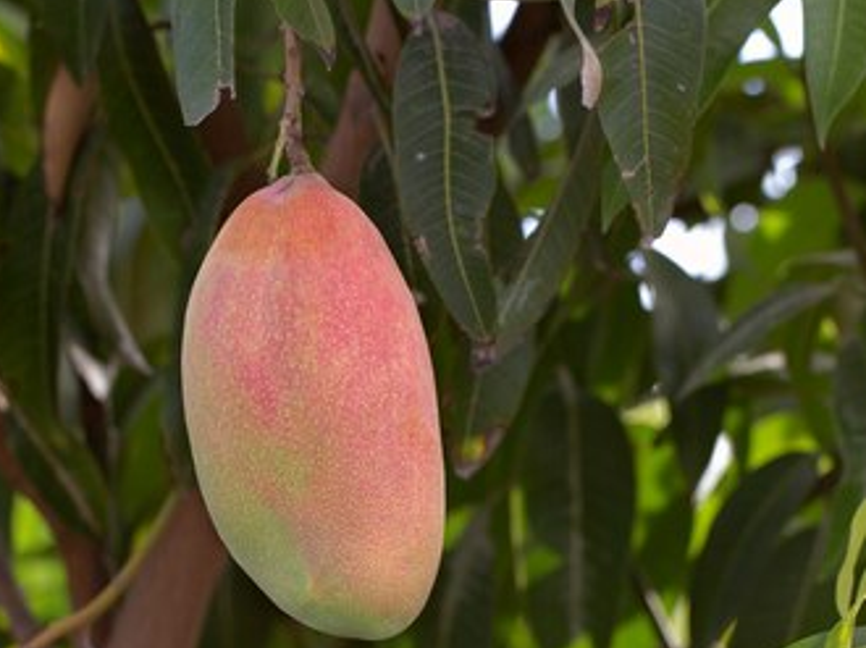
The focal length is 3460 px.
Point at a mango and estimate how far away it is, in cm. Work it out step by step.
Location: (313, 413)
Endpoints: (276, 182), (366, 638)
Apparent span = √((366 − 276)² + (638 − 182)²) = 465 px
Actual span ≈ 13.4 cm
Distance = focal length × actual span ÷ apparent span = 3460 × 13.4 ÷ 465 = 99.7 cm
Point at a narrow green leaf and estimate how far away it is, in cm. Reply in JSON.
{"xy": [657, 64], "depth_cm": 108.9}
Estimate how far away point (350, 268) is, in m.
1.008
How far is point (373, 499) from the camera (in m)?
0.992
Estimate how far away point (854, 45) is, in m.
1.144
